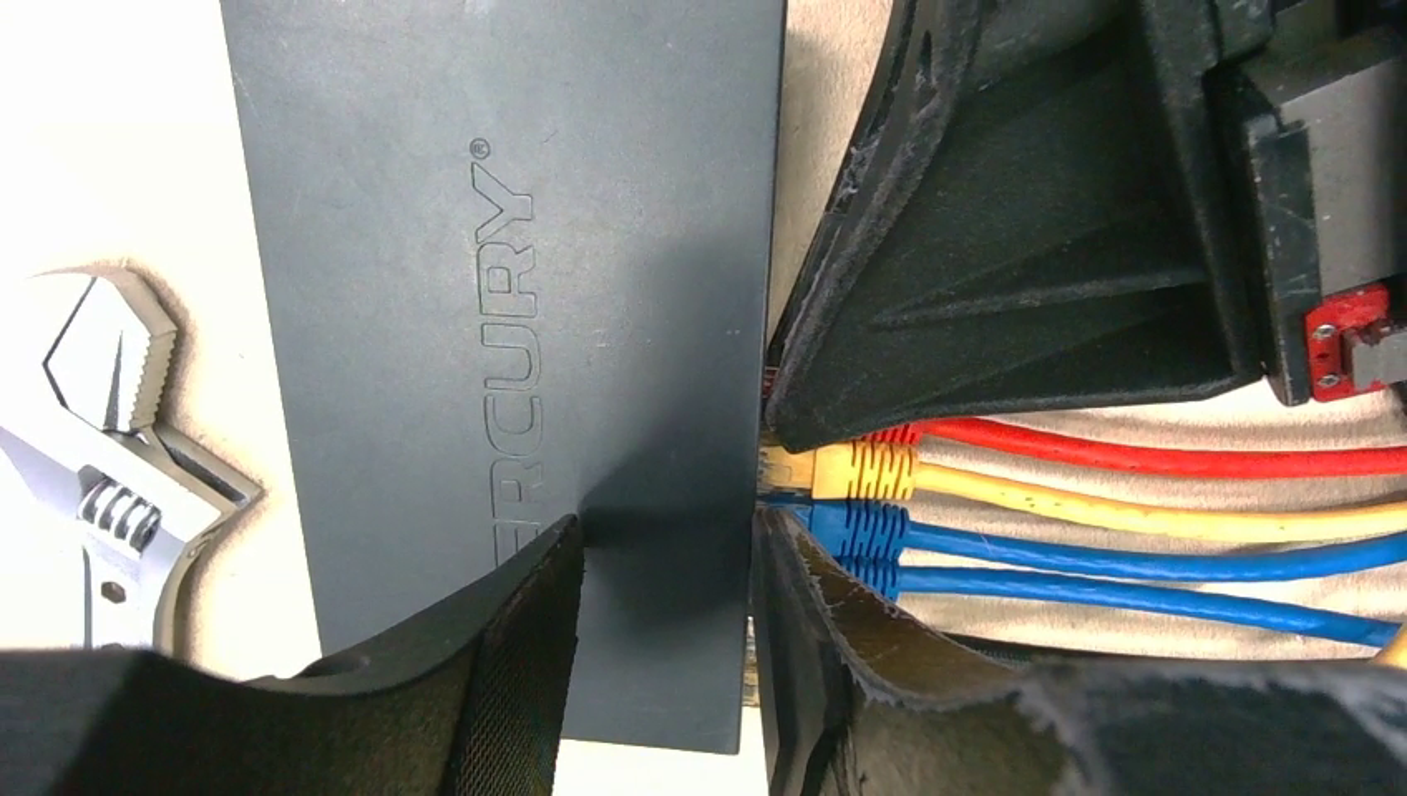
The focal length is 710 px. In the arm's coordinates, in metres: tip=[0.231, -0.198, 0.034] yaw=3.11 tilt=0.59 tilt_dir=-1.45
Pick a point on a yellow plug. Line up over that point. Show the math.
Yellow plug: pixel (861, 471)
Where the gripper would land: (676, 521)
Offset right in the image ≈ 0.039 m
Offset up in the image ≈ 0.009 m
Image right, in the arm's axes = (cos(yaw), sin(yaw)) = (cos(3.11), sin(3.11)) = (-1.000, 0.032)
Image up, in the arm's axes = (-sin(yaw), cos(yaw)) = (-0.032, -1.000)
Move = offset right · image right + offset up · image up = 0.039 · (-1.000, 0.032) + 0.009 · (-0.032, -1.000) = (-0.039, -0.008) m
Goal = tip + move = (0.231, -0.198) + (-0.039, -0.008) = (0.192, -0.206) m
Distance to move = √((-0.039)² + (-0.008)²) = 0.040 m
Lined up already (within 0.02 m)? 0.040 ≥ 0.02, so no
